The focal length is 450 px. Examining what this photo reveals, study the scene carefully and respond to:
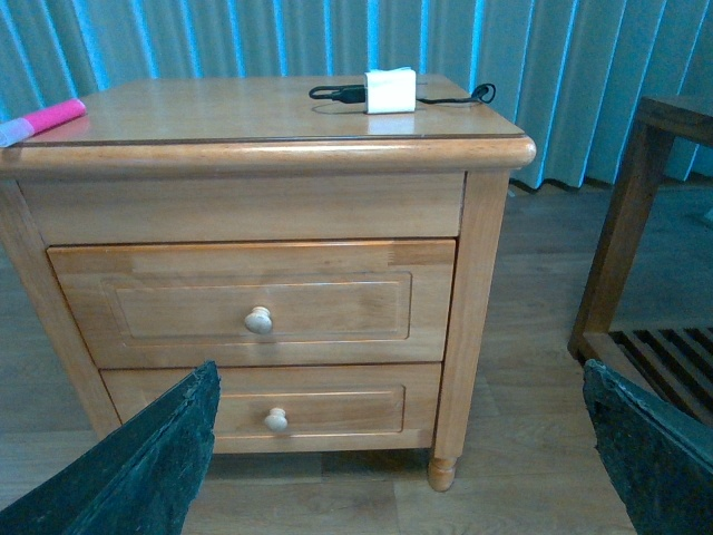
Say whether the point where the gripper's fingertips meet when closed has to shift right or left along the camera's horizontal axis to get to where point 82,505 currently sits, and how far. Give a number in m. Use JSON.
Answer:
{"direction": "left", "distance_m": 0.045}

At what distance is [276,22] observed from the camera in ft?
3.871

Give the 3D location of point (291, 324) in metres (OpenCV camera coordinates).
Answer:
(-0.067, 0.052, 0.445)

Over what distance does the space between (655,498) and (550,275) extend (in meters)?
1.072

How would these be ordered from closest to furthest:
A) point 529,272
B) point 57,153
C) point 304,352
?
point 57,153 < point 304,352 < point 529,272

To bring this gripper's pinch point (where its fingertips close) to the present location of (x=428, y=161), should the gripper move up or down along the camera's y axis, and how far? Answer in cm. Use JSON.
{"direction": "up", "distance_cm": 11.1}

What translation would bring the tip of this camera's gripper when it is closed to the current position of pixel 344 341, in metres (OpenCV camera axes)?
(-0.021, 0.048, 0.357)

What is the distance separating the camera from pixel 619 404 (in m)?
0.086

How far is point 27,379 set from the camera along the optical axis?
2.701 feet

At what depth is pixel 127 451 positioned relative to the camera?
0.070 meters

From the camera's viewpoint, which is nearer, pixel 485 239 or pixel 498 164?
pixel 498 164

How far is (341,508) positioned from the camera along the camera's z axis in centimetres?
60.2

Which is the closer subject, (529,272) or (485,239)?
(485,239)

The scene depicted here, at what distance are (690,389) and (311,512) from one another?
0.621 meters

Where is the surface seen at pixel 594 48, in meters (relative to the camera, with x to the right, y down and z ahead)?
(0.661, -0.628, 1.226)

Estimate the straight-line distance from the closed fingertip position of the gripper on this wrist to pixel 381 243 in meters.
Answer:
0.301

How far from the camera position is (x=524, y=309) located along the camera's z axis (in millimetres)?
962

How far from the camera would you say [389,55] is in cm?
123.3

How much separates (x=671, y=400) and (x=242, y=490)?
66.5 centimetres

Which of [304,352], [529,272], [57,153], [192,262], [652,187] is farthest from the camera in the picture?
[529,272]

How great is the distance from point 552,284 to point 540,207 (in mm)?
451

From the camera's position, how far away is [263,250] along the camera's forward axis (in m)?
0.399

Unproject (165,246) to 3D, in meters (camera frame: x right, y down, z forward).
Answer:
(-0.173, -0.024, 0.398)

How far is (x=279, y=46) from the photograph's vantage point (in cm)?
121.1

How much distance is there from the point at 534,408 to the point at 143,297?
24.67 inches

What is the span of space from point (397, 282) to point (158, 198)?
0.728ft

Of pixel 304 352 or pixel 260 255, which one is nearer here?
pixel 260 255
